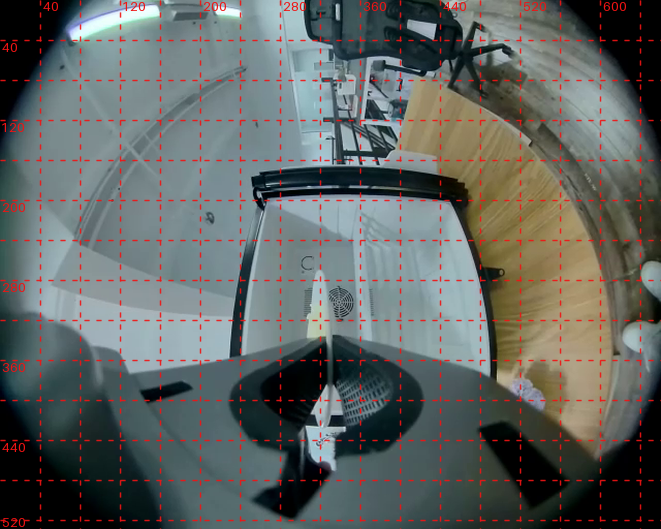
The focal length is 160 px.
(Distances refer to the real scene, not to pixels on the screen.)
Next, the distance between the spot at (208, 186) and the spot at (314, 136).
3.91 meters
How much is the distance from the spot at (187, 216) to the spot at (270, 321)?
2.77 meters
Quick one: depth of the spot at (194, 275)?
2.05 meters
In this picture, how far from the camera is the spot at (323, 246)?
0.47 meters
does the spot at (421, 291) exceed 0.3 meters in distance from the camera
yes
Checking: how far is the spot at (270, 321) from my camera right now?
0.28 meters
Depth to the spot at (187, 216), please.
1.87 meters
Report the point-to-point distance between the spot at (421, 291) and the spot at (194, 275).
2.96 meters
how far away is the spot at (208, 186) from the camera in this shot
2.21 meters
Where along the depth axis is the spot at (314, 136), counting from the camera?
4.35 meters
